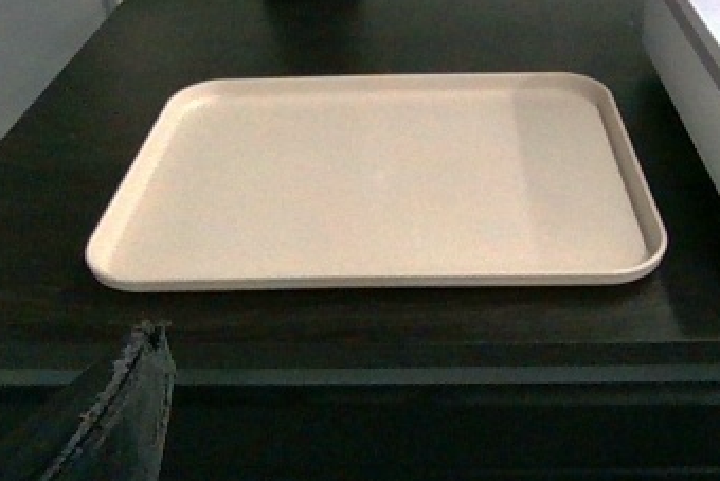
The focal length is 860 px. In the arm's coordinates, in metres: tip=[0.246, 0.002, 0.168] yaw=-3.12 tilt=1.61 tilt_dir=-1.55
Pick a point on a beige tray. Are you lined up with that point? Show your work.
Beige tray: pixel (424, 176)
Where the gripper would land if it went straight down: below the picture
Gap right in the picture ≈ -0.012 m
Gap up in the picture ≈ 0.364 m
Picture right, in the arm's axes = (cos(yaw), sin(yaw)) = (cos(-3.12), sin(-3.12)) = (-1.000, -0.022)
Picture up, in the arm's axes = (-sin(yaw), cos(yaw)) = (0.022, -1.000)
Move = gap right × picture right + gap up × picture up = -0.012 × (-1.000, -0.022) + 0.364 × (0.022, -1.000) = (0.020, -0.364) m
Goal = tip + move = (0.246, 0.002) + (0.020, -0.364) = (0.266, -0.362) m
Distance to move = √(0.020² + (-0.364)²) = 0.365 m
Lined up (within 0.02 m)? 0.365 ≥ 0.02, so no
